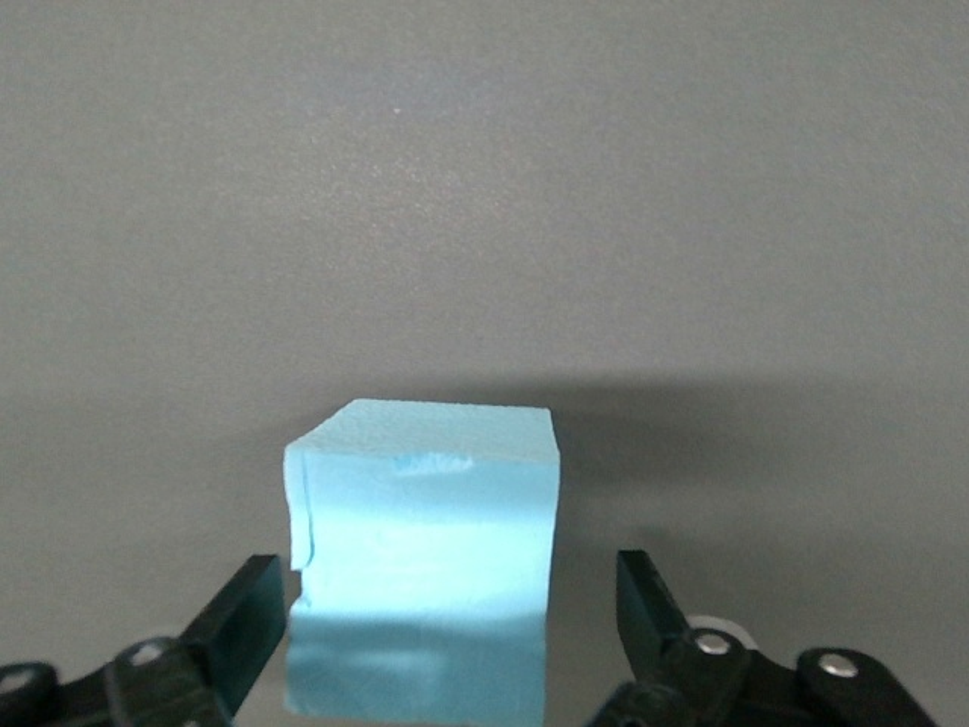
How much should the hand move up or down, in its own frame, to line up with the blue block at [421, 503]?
up by 0.040 meters

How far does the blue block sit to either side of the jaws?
left by 0.003 meters

